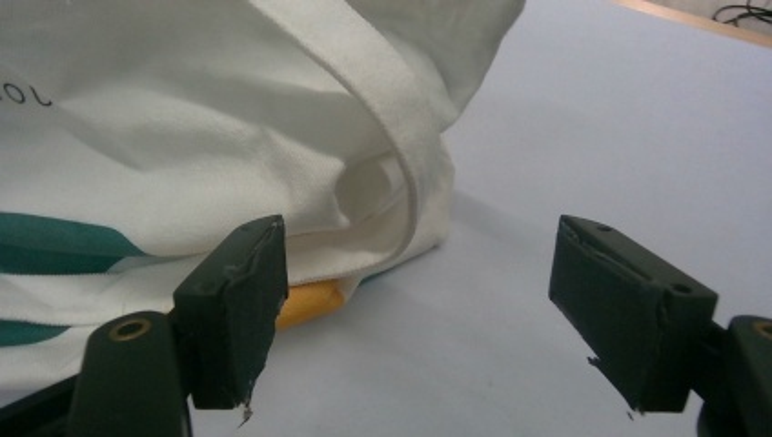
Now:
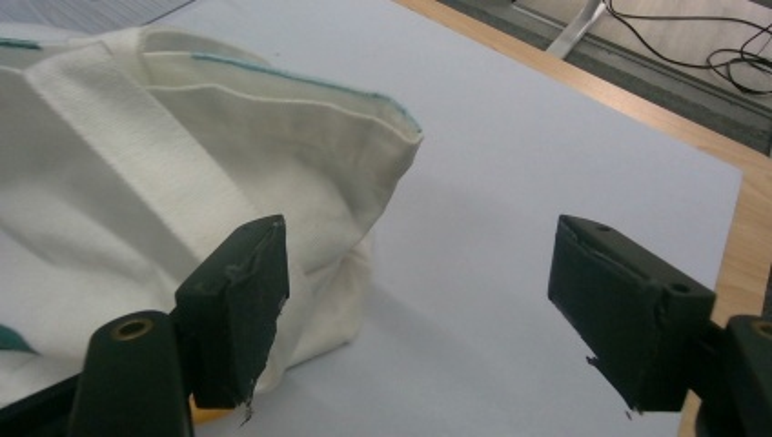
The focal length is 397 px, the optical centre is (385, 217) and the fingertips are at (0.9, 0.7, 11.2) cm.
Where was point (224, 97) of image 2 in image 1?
out of view
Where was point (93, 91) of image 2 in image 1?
out of view
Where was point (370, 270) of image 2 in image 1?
[454, 169]
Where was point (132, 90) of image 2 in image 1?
out of view
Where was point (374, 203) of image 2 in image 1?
[471, 76]
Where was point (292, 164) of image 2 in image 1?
[390, 37]
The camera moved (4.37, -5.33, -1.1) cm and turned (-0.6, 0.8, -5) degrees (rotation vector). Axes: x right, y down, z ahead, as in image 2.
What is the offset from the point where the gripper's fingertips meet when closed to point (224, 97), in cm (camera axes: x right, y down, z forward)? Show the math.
In image 1: out of view, so can't triangulate
Depth ≈ 13.9 cm
Right of the camera = (x − centre x) × depth ÷ focal length = (224 − 385) × 13.9 ÷ 397 = -5.6 cm
Down from the camera = (y − centre y) × depth ÷ focal length = (97 − 217) × 13.9 ÷ 397 = -4.2 cm
Offset = (right, down, depth) − fingertips = (-5.6, -4.2, 13.9) − (0.9, 0.7, 11.2) = (-6.5, -4.9, 2.7) cm
Would closing now pinch that exact spot? no
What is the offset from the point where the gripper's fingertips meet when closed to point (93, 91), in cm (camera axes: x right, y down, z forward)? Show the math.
In image 1: out of view, so can't triangulate
Depth ≈ 11.8 cm
Right of the camera = (x − centre x) × depth ÷ focal length = (93 − 385) × 11.8 ÷ 397 = -8.7 cm
Down from the camera = (y − centre y) × depth ÷ focal length = (91 − 217) × 11.8 ÷ 397 = -3.7 cm
Offset = (right, down, depth) − fingertips = (-8.7, -3.7, 11.8) − (0.9, 0.7, 11.2) = (-9.6, -4.4, 0.6) cm
Would closing now pinch that exact spot? no
